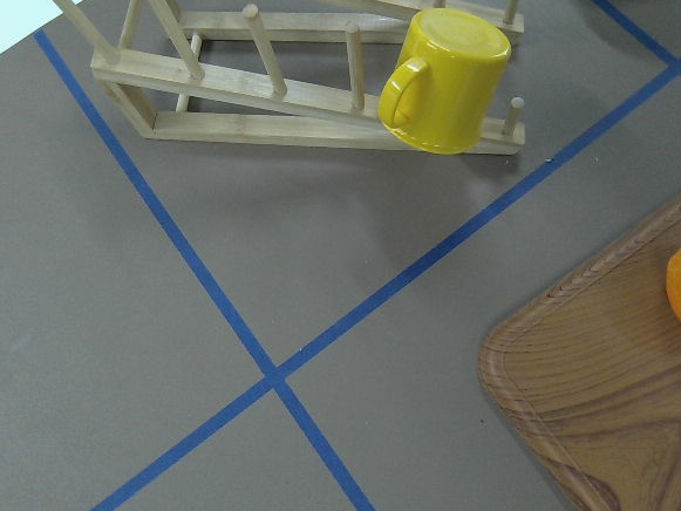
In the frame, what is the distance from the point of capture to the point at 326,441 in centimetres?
37.5

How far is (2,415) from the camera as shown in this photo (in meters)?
0.40

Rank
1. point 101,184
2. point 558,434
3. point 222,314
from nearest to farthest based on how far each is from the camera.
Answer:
point 558,434 < point 222,314 < point 101,184

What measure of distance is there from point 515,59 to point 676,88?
12.8 cm

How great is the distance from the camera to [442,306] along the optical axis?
0.40 metres

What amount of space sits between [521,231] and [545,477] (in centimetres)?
17.1

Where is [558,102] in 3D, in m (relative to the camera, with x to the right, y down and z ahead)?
(0.175, -0.123, 0.437)

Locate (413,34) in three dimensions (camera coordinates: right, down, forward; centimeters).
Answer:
(4.5, -13.7, 33.6)

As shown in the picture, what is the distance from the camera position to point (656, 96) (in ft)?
1.42

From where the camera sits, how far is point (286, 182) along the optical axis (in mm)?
436

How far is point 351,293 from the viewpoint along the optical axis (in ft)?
1.33

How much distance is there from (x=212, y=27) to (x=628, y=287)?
392mm

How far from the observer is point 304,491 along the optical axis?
367 mm

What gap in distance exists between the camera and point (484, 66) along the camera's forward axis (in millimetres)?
327

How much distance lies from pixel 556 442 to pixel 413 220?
0.594 feet

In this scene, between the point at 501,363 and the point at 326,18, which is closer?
the point at 501,363

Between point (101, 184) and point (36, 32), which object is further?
point (36, 32)

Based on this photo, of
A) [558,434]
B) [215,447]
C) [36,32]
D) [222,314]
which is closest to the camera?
[558,434]

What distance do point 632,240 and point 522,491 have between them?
0.19 meters

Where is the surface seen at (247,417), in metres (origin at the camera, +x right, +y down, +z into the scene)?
(-0.065, 0.115, 0.385)

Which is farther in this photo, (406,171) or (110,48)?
(406,171)

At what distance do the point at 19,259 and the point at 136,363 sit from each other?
13.5 centimetres

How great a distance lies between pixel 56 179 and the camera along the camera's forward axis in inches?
17.81
